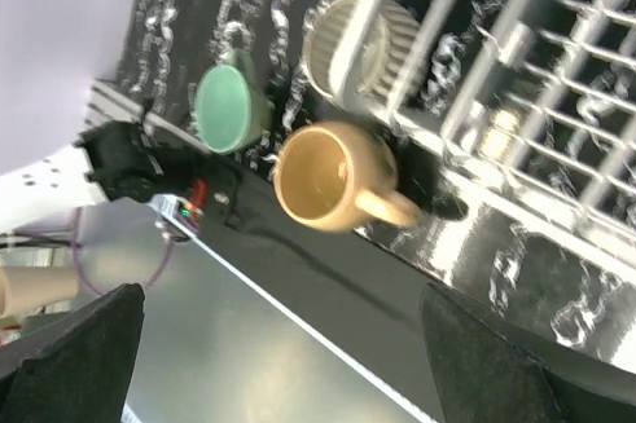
Which sideways direction is away from the handle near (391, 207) for the gripper, left or right?
A. left B. right
A

Considering only the image, should the tan cup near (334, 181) be slid left or right to align with the gripper?
A. left B. right
A

